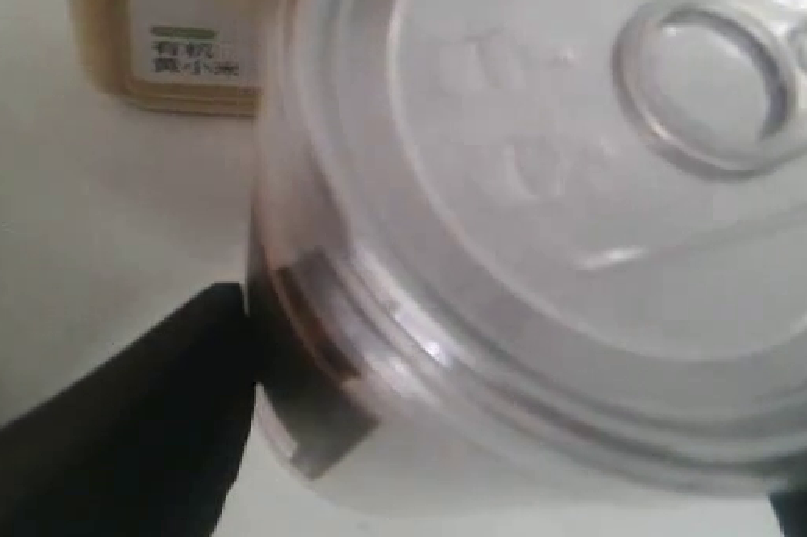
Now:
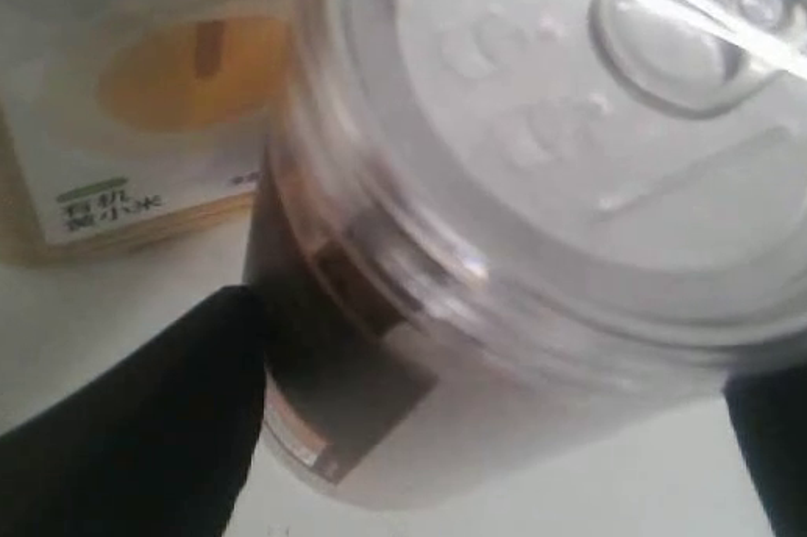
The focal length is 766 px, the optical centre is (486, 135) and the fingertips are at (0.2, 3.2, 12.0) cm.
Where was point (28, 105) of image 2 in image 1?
out of view
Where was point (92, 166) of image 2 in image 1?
[189, 8]
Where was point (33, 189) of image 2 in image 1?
[132, 15]
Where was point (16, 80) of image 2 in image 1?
out of view
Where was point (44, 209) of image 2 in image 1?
[137, 39]
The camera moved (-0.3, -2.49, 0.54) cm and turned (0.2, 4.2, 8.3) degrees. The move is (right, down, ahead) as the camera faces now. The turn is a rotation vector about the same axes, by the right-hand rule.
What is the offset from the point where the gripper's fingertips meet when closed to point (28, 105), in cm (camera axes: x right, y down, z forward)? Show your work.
Same point in image 1: out of view, so can't triangulate
Depth by eye ≈ 11.8 cm
Right of the camera = (x - centre x) * depth / focal length = (28 - 486) * 11.8 / 766 = -7.1 cm
Down from the camera = (y - centre y) * depth / focal length = (105 - 135) * 11.8 / 766 = -0.5 cm
Offset = (right, down, depth) - fingertips = (-7.1, -0.5, 11.8) - (0.2, 3.2, 12.0) = (-7.3, -3.7, -0.2) cm
Would the fingertips close on that exact spot? no
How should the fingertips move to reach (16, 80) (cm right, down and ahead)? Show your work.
Same point in image 1: out of view, so can't triangulate
Depth by eye ≈ 11.3 cm
Right of the camera = (x - centre x) * depth / focal length = (16 - 486) * 11.3 / 766 = -6.9 cm
Down from the camera = (y - centre y) * depth / focal length = (80 - 135) * 11.3 / 766 = -0.8 cm
Offset = (right, down, depth) - fingertips = (-6.9, -0.8, 11.3) - (0.2, 3.2, 12.0) = (-7.1, -4.0, -0.7) cm
Would the fingertips close on that exact spot? no
